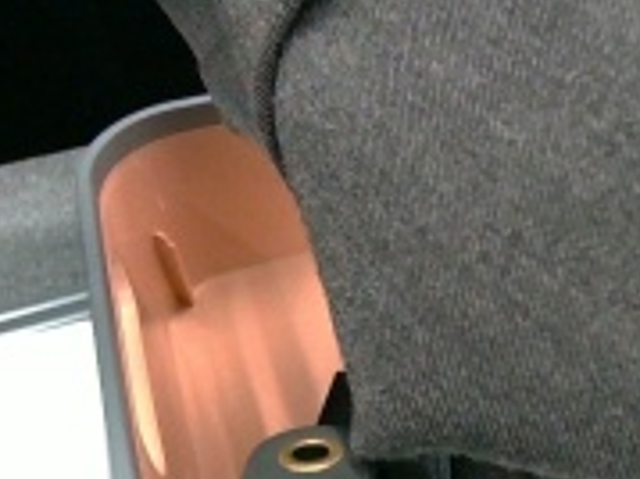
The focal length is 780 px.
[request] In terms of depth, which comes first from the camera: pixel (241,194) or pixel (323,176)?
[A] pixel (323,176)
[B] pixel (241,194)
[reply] [A] pixel (323,176)
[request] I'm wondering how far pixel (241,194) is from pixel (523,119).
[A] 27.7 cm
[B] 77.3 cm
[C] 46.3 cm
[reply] [A] 27.7 cm
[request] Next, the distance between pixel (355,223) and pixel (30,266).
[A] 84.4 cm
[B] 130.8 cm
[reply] [B] 130.8 cm
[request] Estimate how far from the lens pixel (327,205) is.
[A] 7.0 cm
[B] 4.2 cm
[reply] [A] 7.0 cm
